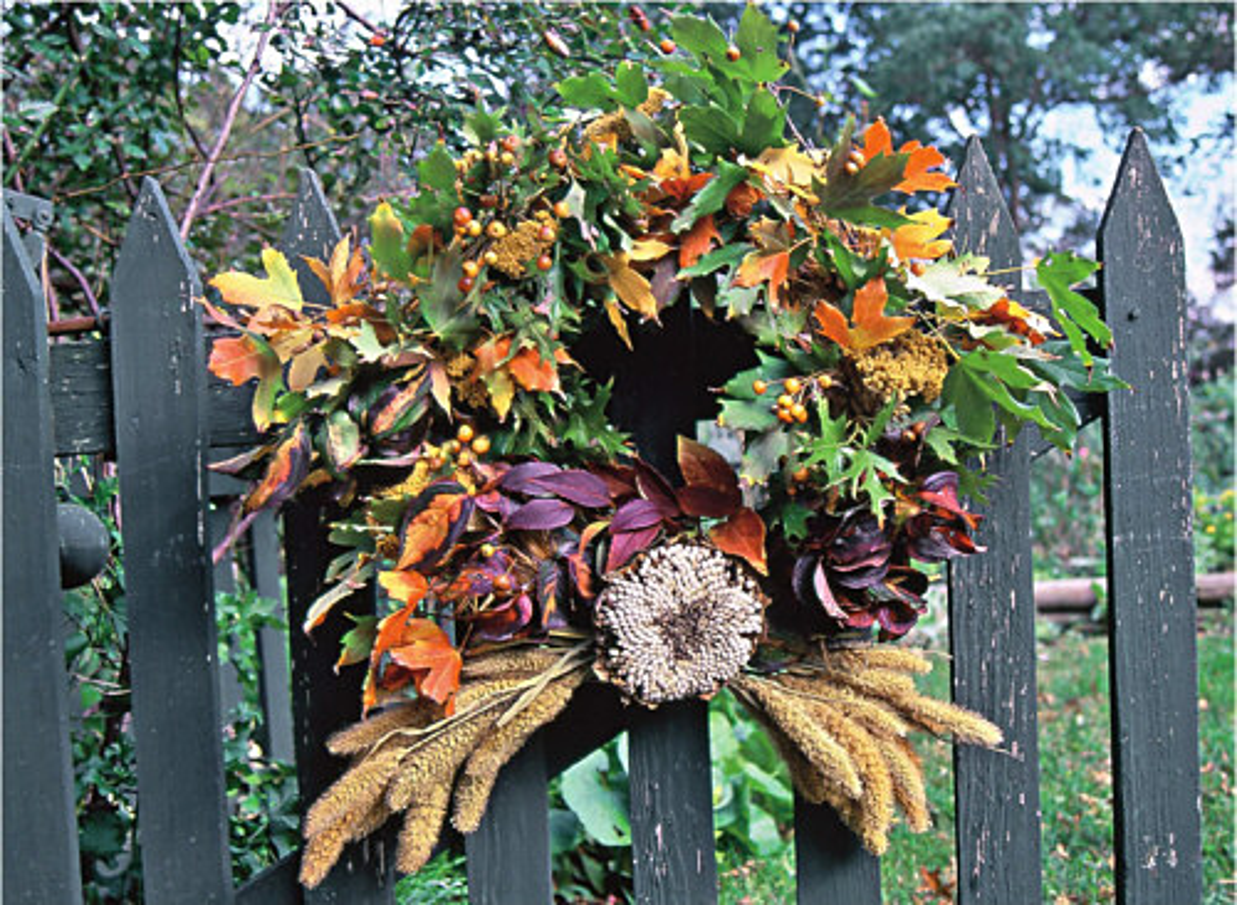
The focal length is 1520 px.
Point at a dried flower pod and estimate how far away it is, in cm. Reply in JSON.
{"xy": [679, 624], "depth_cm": 125.4}
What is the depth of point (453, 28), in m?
1.865
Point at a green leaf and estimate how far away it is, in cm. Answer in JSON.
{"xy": [1072, 300], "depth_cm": 124.9}
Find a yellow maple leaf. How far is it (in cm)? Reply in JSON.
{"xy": [263, 285], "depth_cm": 125.6}
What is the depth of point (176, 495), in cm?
131.8
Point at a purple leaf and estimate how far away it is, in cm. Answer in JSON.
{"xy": [575, 488], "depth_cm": 124.8}
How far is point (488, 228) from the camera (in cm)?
122.4
